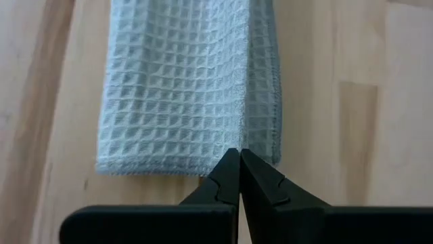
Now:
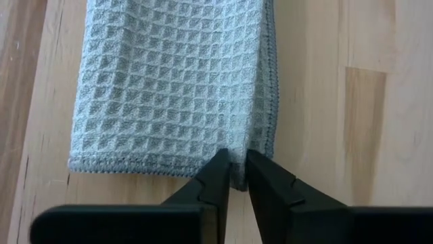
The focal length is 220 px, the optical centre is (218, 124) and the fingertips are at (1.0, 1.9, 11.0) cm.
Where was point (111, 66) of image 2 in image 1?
[132, 81]
